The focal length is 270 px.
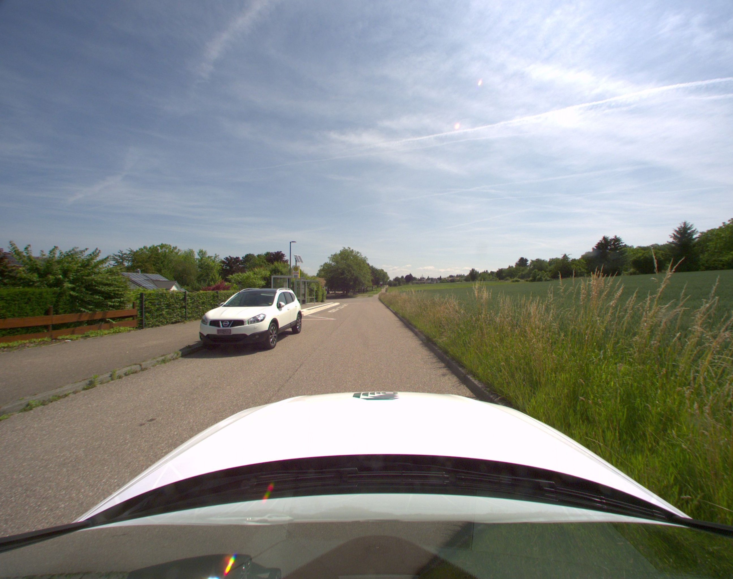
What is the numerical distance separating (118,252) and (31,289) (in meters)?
71.8

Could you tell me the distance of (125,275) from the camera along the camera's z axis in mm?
9243

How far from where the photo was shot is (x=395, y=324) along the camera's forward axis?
12427mm

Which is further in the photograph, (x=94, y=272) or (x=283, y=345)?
(x=94, y=272)

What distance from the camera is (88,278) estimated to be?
7.91 metres

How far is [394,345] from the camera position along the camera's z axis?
7574mm

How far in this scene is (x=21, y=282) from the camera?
7.45 metres

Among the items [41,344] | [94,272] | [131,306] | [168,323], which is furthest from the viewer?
[168,323]

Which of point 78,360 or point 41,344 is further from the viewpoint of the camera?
point 41,344

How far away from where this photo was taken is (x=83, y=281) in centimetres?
801

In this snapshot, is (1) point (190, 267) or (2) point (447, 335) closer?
(2) point (447, 335)

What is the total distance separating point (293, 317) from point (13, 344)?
21.0ft

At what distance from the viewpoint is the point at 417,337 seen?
29.1 feet

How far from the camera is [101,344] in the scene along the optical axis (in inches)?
276

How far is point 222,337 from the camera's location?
6.64 m

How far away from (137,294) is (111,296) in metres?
1.08

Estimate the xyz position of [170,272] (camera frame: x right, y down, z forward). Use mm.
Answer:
(-50675, -3715, 68993)

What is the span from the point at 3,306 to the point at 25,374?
313cm

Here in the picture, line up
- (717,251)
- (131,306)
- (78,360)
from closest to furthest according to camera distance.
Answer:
(78,360), (131,306), (717,251)

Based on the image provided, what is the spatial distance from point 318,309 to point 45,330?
1628cm

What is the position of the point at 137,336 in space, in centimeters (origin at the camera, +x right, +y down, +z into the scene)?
(-701, 145, 822)

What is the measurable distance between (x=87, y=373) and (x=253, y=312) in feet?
9.99

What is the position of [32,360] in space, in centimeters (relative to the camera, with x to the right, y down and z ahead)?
(-665, 141, 537)
